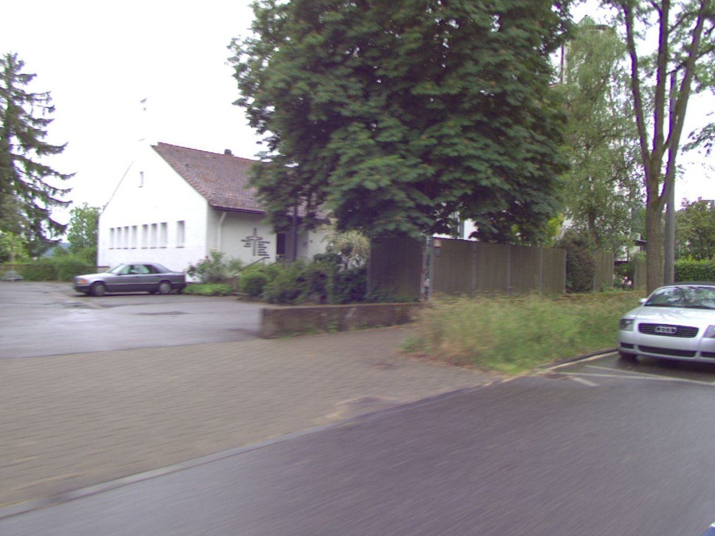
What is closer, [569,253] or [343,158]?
[343,158]

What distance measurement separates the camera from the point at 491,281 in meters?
15.9

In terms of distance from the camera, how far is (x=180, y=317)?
12835 mm

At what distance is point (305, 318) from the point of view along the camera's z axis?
1025cm

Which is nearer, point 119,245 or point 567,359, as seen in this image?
point 567,359

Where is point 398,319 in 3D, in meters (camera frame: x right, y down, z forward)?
(0.94, 1.16, 12.34)

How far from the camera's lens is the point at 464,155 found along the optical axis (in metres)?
13.3

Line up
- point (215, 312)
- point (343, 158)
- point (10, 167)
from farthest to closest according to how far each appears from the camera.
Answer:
point (10, 167)
point (215, 312)
point (343, 158)

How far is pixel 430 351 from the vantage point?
28.8 ft

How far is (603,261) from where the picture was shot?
21.7 metres

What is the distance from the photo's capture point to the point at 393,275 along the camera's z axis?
14.7m

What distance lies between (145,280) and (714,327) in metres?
19.6

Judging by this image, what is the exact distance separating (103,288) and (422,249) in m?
13.8

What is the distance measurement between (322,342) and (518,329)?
335cm

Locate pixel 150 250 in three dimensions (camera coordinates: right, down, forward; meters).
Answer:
(-11.68, -0.91, 28.40)

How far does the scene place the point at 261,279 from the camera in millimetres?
19309

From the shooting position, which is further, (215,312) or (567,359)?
(215,312)

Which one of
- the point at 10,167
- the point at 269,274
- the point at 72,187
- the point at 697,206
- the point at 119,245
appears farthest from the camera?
the point at 697,206

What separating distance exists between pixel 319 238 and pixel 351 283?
1388 centimetres

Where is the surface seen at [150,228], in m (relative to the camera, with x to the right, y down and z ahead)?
(-11.67, -2.14, 28.40)

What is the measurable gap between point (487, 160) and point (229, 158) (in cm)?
2260

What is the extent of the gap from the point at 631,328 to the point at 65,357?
29.0 feet

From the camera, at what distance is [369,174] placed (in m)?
12.1
